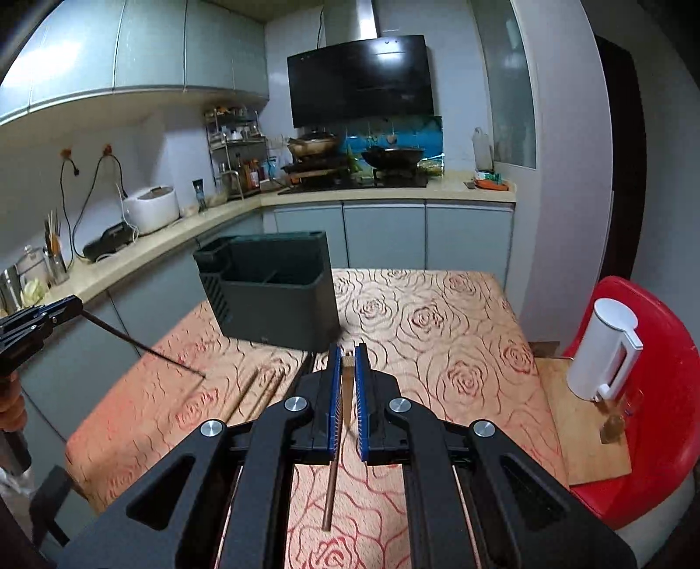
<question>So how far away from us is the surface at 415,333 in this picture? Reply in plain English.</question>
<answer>I'd estimate 41.0 cm.</answer>
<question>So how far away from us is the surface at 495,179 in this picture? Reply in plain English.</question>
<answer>I'd estimate 104.5 cm.</answer>
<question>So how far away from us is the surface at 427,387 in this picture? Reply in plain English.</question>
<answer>I'd estimate 31.2 cm.</answer>
